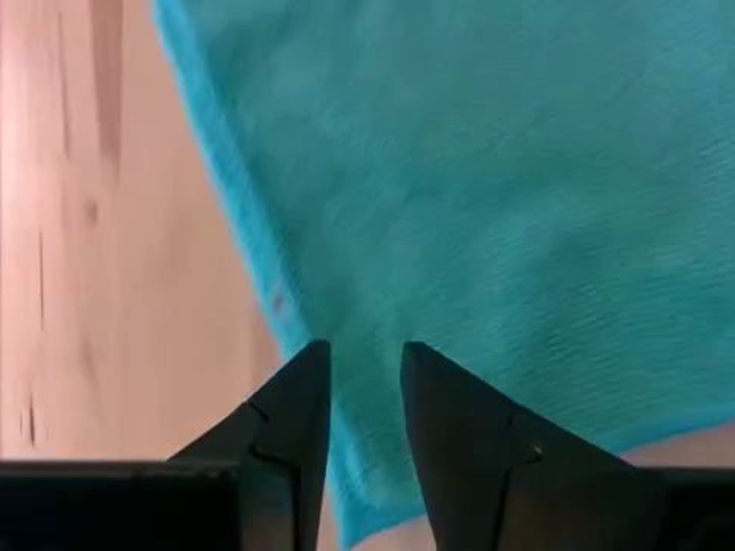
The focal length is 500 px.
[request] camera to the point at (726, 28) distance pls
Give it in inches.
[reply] The depth is 5.0 inches.
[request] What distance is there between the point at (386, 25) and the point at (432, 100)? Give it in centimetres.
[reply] About 2.5 centimetres apart.
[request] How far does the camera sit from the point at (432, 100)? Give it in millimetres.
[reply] About 137 millimetres from the camera.
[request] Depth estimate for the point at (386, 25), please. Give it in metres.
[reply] I'd say 0.138 metres.
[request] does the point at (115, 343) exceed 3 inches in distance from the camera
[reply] yep
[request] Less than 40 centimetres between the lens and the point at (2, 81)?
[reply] yep
